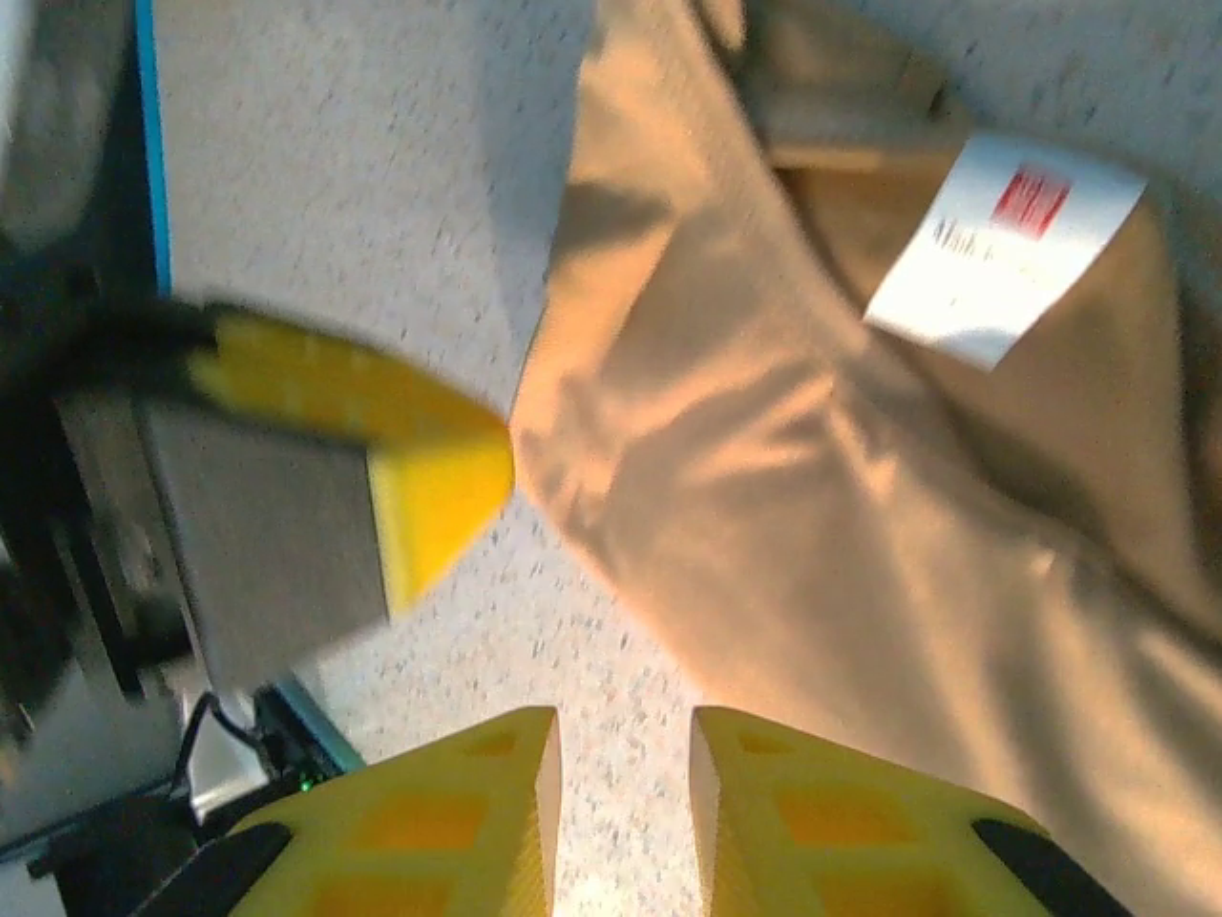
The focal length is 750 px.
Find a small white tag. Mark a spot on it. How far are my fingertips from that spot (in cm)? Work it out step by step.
Where the fingertips would meet: at (625, 744), depth ≈ 9.3 cm
Small white tag: at (1024, 211), depth ≈ 11.0 cm
Forward = object depth - fingertip depth = 11.0 - 9.3 = 1.7 cm
Right of the fingertips ≈ 6.0 cm
Down from the fingertips ≈ -7.3 cm
Straight-line distance = √(forward² + right² + down²) = √(1.7² + 6.0² + (-7.3)²) = 9.6 cm
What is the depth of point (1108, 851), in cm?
11.9
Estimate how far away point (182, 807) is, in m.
0.411
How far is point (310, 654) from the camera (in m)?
0.138
